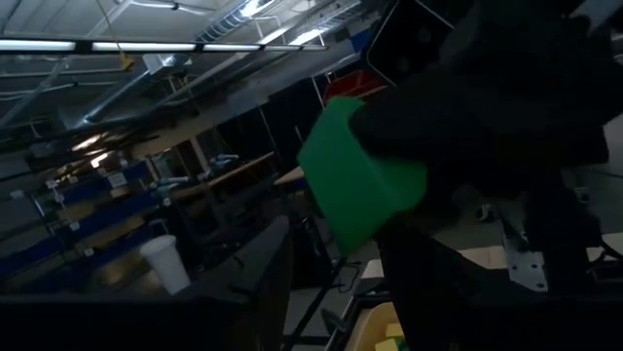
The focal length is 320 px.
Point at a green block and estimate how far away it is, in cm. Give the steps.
Position in the image: (364, 186)
Edges: (317, 122), (389, 218)
Size in pixels = √((389 - 317)² + (218 - 122)²) = 120 px
True size ≈ 3.7 cm
Distance from the camera = focal length · true size / size in pixels = 320 · 3.7 / 120 = 9.9 cm
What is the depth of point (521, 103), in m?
0.097
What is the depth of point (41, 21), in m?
2.777
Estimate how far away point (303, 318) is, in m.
2.231
